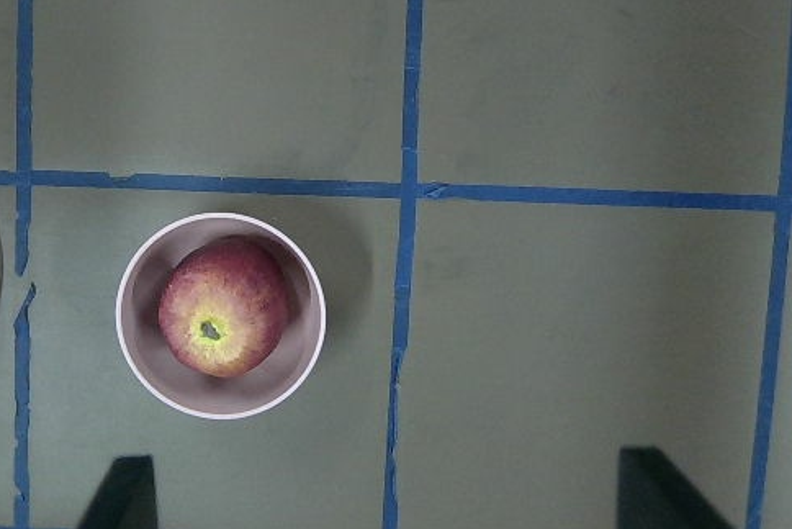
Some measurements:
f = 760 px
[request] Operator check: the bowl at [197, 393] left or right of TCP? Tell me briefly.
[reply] Should be left.
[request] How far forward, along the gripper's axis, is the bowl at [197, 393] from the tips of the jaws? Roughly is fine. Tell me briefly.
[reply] The bowl at [197, 393] is 0.28 m ahead.
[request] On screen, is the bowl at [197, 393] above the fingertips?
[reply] Yes.
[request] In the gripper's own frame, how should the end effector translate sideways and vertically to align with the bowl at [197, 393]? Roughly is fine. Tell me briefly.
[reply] Go 0.09 m to the left and 0.09 m down.
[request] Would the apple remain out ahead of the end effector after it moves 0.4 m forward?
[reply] No.
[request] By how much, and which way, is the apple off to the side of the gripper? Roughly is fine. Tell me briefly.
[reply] From here, 0.07 m to the left.
